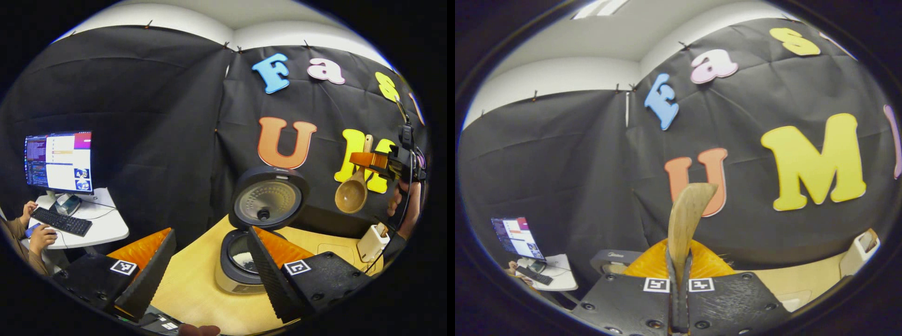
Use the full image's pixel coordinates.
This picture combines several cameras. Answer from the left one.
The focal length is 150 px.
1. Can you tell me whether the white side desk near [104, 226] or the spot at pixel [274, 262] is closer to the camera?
the spot at pixel [274, 262]
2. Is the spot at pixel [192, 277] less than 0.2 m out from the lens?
nope
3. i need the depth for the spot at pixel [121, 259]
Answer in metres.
around 0.065 m
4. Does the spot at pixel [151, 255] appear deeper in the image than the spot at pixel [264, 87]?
nope
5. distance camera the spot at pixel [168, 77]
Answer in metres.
around 0.662 m
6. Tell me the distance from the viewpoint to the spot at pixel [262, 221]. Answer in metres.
around 0.419 m
